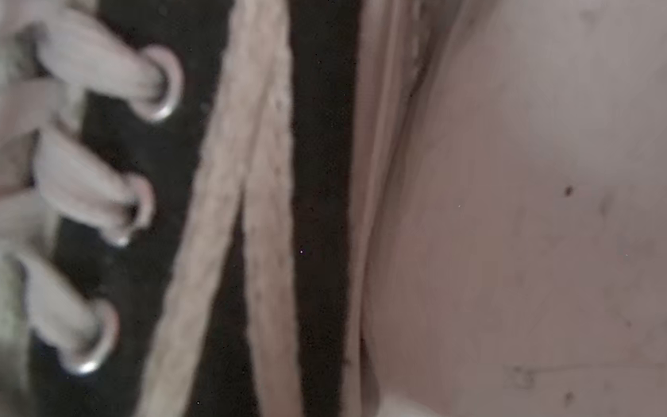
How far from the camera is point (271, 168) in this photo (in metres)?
0.071

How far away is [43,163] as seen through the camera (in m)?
0.081

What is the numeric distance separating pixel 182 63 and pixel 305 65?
0.054ft

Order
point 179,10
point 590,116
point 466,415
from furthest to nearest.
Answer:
point 466,415
point 590,116
point 179,10

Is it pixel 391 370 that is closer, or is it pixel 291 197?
pixel 291 197

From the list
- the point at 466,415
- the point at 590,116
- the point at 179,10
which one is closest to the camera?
the point at 179,10

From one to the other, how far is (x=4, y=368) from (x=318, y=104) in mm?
67

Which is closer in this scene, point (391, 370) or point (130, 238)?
point (130, 238)

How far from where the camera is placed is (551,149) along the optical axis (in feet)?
0.313

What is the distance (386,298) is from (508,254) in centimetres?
2.7

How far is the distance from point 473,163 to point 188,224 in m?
0.055

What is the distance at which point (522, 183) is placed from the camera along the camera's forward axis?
0.324ft

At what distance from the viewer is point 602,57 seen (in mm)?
89

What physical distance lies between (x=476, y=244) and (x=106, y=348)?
0.221 ft

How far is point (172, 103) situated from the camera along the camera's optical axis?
0.238 feet

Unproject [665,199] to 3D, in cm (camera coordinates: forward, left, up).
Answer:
(9.0, -5.7, 0.1)

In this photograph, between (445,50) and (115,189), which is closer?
(115,189)

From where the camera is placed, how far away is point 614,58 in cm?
8.8

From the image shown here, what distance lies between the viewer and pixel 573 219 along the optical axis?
0.096 meters

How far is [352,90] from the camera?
7.4 cm

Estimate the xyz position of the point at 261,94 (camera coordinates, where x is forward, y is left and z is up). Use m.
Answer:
(0.069, 0.009, 0.014)

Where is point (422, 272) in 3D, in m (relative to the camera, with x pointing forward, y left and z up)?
(0.110, -0.018, -0.012)
